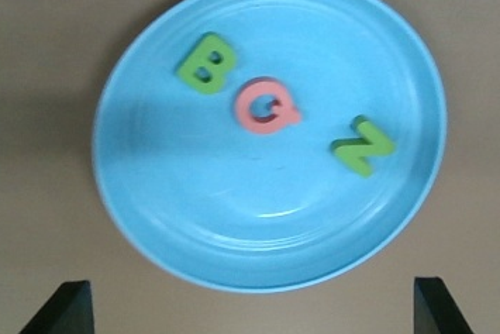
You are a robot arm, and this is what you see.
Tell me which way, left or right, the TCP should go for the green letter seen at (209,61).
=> Looks like left.
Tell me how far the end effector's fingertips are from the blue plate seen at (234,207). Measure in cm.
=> approx 17.5 cm
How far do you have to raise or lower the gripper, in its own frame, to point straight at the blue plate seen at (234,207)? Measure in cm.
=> It's 3.2 cm down.
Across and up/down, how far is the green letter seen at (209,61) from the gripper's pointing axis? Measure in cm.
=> Go 3.1 cm left and 6.0 cm up.
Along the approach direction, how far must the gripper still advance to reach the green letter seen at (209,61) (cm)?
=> Around 13.8 cm forward.
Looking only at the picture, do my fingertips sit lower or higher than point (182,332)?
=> In the picture, the fingertips appear higher than point (182,332).
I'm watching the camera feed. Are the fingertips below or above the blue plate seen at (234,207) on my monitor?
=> The fingertips appear below the blue plate seen at (234,207) in the frame.
